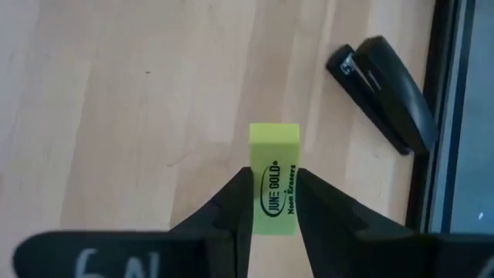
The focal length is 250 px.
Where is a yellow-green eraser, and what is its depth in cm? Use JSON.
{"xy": [275, 177], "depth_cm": 10.1}
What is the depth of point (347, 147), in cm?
29.6
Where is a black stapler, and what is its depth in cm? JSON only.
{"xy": [387, 91], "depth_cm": 25.5}
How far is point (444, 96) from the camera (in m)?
0.316
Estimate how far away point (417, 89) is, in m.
0.261
